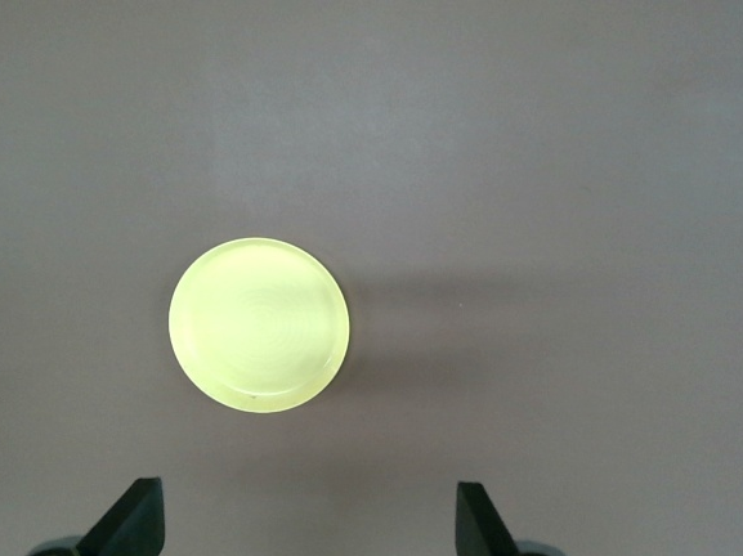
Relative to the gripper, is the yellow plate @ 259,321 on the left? Yes.
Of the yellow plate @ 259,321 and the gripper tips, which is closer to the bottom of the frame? The gripper tips.
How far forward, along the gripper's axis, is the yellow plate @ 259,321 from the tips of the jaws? Approx. 36.8 centimeters.
